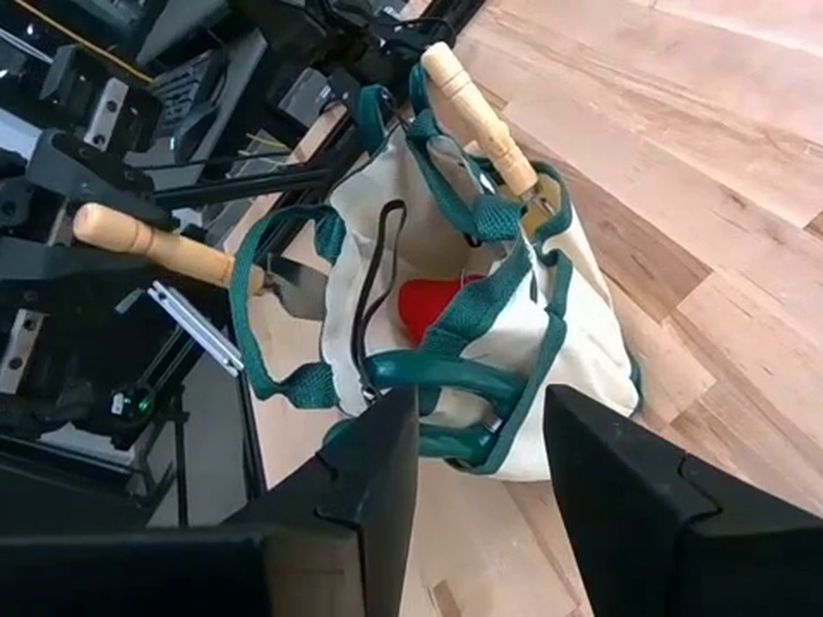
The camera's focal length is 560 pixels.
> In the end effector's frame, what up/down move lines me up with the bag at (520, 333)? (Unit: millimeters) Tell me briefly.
It's 39 millimeters down.
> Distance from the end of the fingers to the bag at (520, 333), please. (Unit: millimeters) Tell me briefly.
134 millimeters.
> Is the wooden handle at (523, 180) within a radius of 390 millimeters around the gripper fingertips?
Yes
